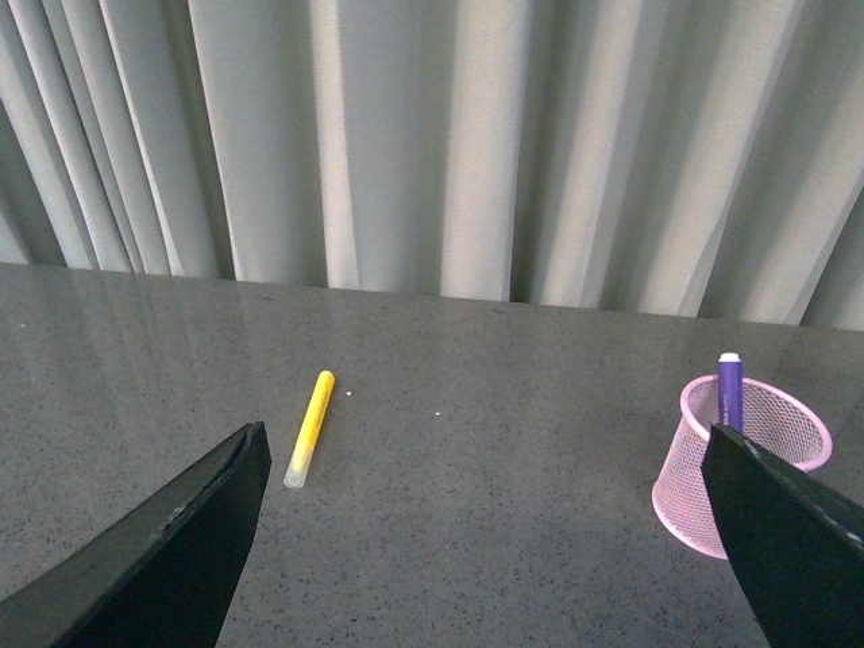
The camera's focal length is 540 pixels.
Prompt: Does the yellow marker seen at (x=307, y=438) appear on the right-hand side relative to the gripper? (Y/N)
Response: N.

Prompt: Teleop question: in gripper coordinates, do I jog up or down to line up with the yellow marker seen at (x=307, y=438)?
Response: down

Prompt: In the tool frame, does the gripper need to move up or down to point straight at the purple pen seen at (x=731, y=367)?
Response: down

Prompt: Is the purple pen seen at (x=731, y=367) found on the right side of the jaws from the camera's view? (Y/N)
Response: Y.

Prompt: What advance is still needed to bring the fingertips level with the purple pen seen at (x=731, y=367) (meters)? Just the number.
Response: 0.225

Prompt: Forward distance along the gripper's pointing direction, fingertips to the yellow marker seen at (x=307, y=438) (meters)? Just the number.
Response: 0.258

